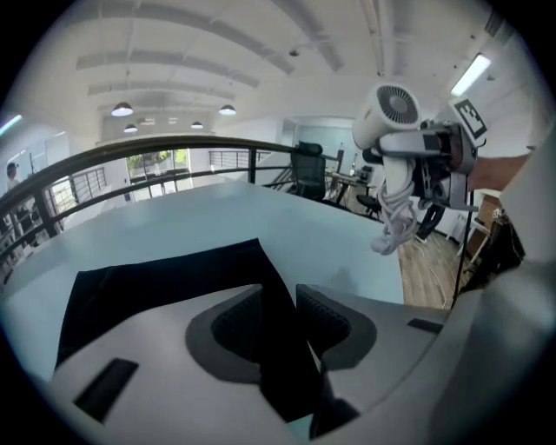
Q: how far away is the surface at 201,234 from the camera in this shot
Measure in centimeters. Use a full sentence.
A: The surface at 201,234 is at a depth of 28.1 cm.
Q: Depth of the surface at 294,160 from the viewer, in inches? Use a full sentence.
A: From the viewpoint of this photo, the surface at 294,160 is 55.2 in away.
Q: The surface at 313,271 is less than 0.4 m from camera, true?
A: Yes.
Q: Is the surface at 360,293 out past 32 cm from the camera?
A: No.
